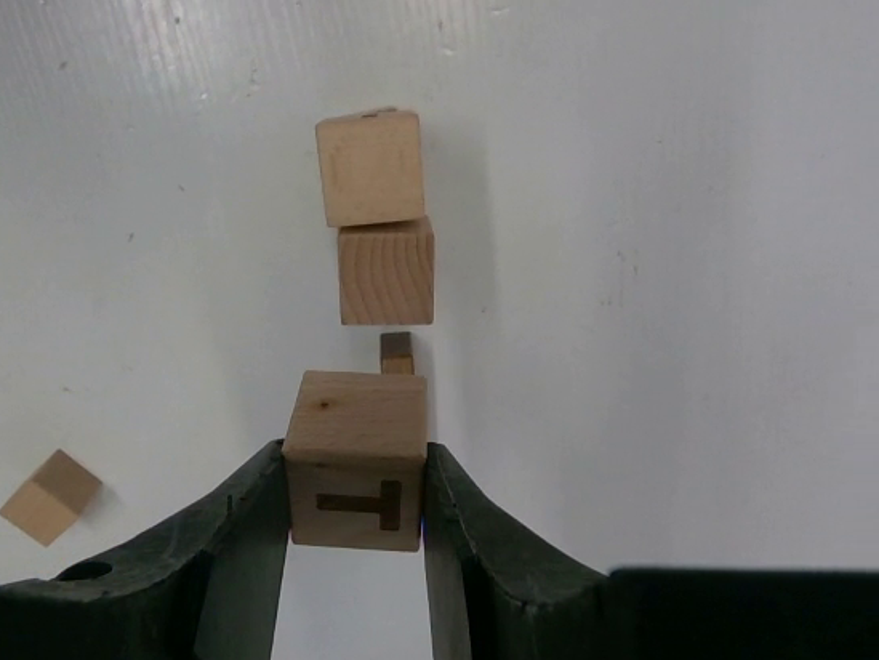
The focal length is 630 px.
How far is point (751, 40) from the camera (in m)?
0.248
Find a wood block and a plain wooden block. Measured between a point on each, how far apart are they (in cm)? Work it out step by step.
Wood block: at (44, 507), depth ≈ 30.9 cm
Plain wooden block: at (396, 345), depth ≈ 29.0 cm
Difference across the image ≈ 19.1 cm
Depth difference = 30.9 - 29.0 = 1.9 cm
Straight-line distance = √(difference across the image² + depth difference²) = √(19.1² + 1.9²) = 19.2 cm
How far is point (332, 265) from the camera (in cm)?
28.7
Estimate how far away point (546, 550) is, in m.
0.084
